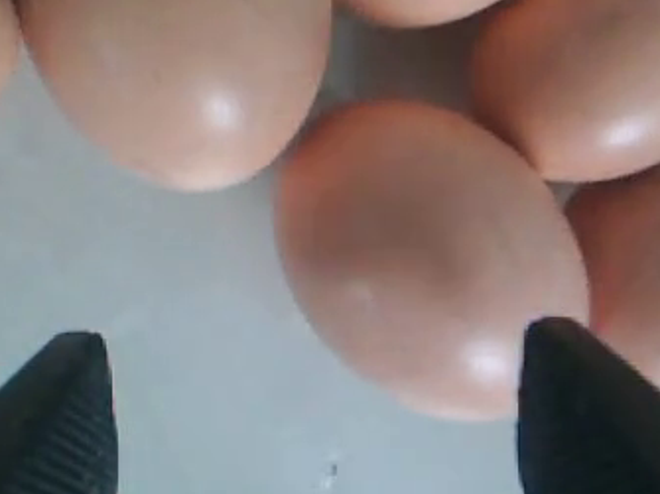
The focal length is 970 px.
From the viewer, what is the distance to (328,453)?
0.192 m

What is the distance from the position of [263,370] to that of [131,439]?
2.6 centimetres

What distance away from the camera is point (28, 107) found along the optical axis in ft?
0.501

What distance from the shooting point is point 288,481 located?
189 millimetres

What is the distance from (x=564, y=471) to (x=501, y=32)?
0.225 feet

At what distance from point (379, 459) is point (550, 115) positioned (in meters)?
0.084

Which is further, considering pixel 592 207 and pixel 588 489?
pixel 592 207

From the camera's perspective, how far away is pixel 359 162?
0.476ft

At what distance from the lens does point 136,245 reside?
0.166 metres

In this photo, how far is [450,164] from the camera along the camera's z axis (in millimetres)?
142

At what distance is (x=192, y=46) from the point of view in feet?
0.374

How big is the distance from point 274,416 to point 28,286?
5.3 cm

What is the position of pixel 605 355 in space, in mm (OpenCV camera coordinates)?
(30, 11, 108)

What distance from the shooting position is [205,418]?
17.8 cm

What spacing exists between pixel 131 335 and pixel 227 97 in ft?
0.212

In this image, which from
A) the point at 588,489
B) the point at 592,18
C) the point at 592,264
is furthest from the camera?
the point at 592,264

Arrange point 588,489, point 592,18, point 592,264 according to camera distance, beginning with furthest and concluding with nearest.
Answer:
point 592,264 → point 592,18 → point 588,489

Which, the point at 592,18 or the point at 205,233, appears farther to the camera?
the point at 205,233

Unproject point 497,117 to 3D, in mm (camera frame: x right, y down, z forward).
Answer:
(26, -20, 151)

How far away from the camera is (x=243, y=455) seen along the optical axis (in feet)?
0.602

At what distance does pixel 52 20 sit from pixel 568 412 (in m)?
0.074

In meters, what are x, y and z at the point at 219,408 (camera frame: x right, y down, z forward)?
(-0.020, 0.029, 0.179)
